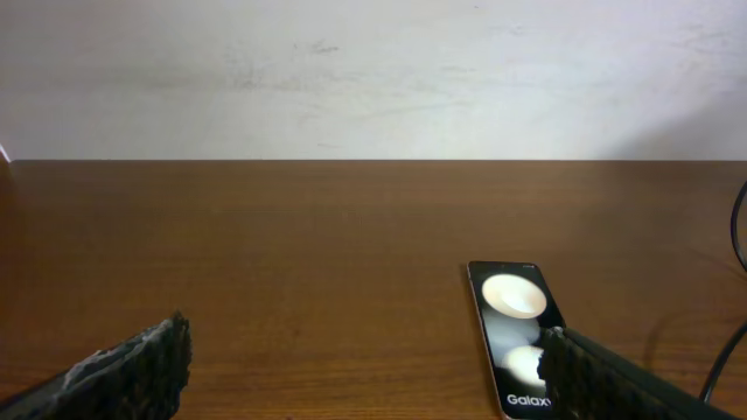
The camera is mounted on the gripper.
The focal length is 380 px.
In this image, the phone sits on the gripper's right.
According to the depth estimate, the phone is 33.1 centimeters from the camera.
